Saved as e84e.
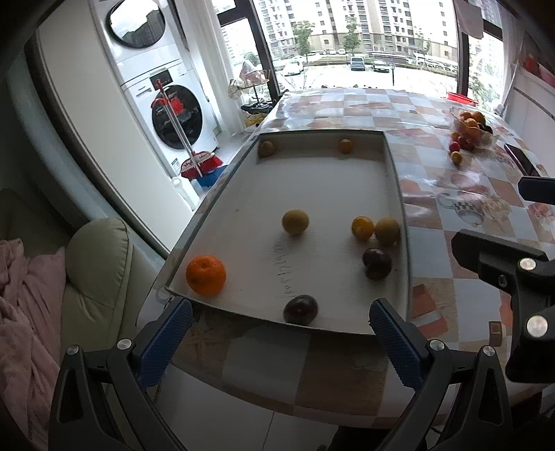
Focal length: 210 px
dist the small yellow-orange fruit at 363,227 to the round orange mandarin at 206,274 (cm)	14.9
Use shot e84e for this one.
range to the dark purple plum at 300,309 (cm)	15.4
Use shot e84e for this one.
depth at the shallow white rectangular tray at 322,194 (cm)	25.8
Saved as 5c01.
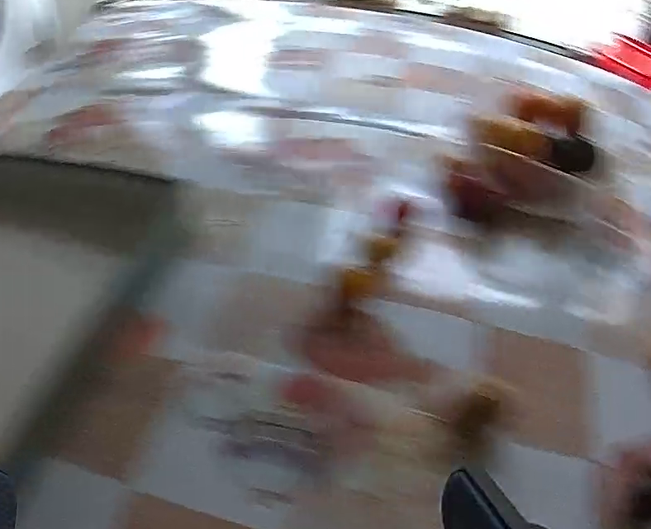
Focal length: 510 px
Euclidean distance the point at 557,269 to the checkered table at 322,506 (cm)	20.0
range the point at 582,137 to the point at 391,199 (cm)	15.3
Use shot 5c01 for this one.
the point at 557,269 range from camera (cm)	28.9
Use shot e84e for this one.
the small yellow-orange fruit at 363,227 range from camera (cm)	19.0
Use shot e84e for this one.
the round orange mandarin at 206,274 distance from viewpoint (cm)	17.8
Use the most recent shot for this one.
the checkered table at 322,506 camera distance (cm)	18.5
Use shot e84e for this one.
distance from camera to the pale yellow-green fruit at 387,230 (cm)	18.0
